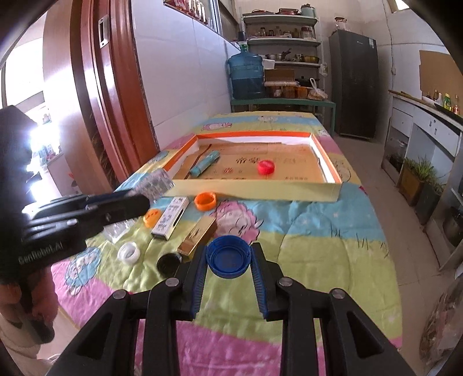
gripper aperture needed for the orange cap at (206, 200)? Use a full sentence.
Edge to edge, the orange cap at (206, 200) spans 1.2in.
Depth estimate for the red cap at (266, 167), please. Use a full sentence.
In this image, the depth of the red cap at (266, 167) is roughly 11.7in.
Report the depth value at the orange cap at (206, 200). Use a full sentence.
The camera sees the orange cap at (206, 200) at a depth of 10.4in.
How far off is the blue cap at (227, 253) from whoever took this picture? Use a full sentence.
In camera coordinates, the blue cap at (227, 253) has a depth of 4.7in.
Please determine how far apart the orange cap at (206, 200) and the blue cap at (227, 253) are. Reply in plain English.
Straight-line distance, the orange cap at (206, 200) to the blue cap at (227, 253): 6.0in.
